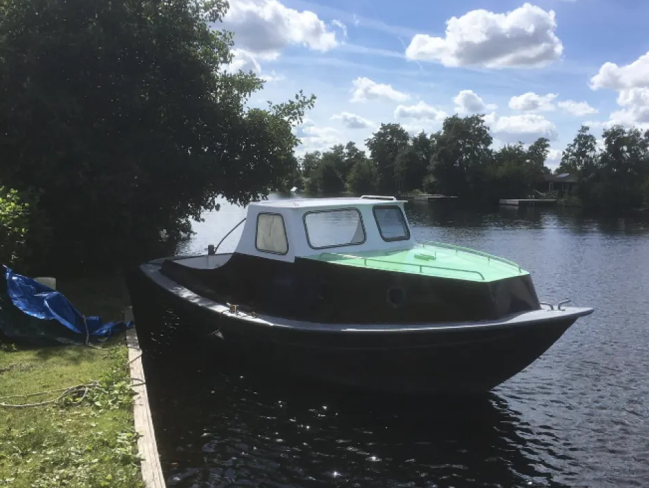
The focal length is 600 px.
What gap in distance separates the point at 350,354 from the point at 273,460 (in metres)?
2.02

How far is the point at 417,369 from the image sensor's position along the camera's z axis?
902 cm

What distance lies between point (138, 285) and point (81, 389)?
1154 centimetres

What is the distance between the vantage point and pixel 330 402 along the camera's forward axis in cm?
983

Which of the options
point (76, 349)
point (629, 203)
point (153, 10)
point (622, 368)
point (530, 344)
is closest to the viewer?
point (530, 344)

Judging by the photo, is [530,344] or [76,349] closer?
[530,344]

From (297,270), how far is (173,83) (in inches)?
395

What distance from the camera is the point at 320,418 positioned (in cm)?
930

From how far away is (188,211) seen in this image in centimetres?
2057

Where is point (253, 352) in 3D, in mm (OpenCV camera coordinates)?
(-1270, 1968, 10928)

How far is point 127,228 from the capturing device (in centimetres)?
1705

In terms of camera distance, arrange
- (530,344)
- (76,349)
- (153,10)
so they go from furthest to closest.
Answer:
(153,10) → (76,349) → (530,344)

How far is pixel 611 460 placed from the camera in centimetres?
829

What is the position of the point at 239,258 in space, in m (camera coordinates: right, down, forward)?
(-1.62, 0.28, 11.55)

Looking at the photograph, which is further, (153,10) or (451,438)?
(153,10)

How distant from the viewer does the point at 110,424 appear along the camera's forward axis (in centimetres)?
737

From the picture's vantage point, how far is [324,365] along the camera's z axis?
32.1 feet

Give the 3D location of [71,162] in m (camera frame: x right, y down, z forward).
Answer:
(-6.71, -2.18, 16.20)

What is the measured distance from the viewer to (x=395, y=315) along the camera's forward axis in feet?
30.0

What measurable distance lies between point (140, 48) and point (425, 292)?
1283cm

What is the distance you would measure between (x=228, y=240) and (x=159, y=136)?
17.5 metres

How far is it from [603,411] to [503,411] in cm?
174
